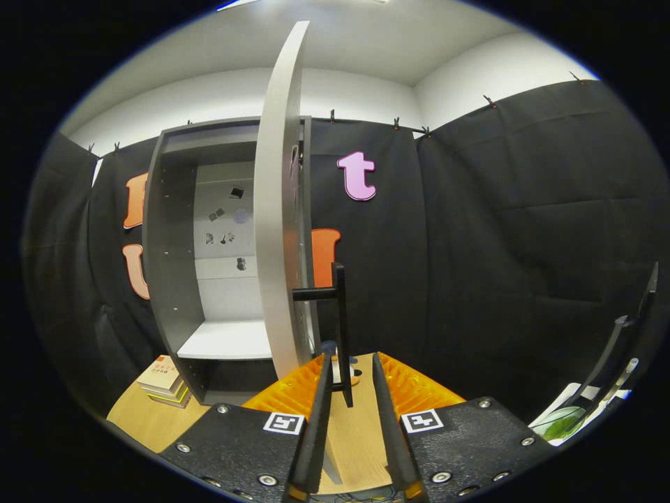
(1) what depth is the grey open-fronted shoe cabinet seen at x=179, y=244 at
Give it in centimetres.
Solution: Approximately 53.1 centimetres
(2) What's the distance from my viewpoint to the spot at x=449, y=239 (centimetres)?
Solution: Approximately 98.6 centimetres
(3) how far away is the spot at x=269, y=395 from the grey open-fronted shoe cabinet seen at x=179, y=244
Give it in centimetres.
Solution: Approximately 60.9 centimetres
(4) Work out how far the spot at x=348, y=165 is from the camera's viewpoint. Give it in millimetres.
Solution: Approximately 1050 millimetres
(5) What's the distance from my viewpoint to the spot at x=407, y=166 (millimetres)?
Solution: Approximately 1094 millimetres
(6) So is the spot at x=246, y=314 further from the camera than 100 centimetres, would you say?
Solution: No
